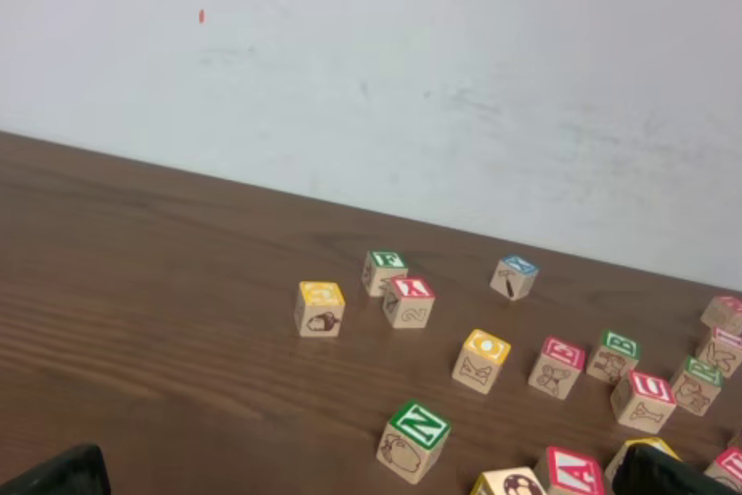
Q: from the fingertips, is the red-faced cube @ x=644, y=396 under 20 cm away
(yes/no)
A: No
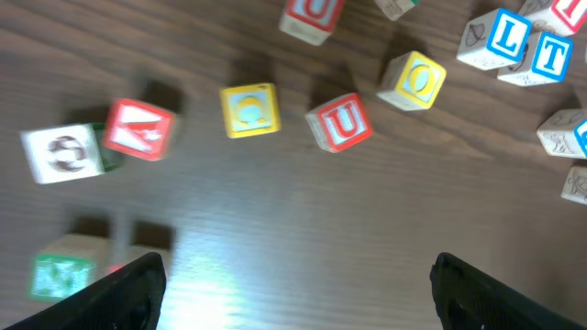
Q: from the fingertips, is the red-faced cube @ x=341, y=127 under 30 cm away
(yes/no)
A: Yes
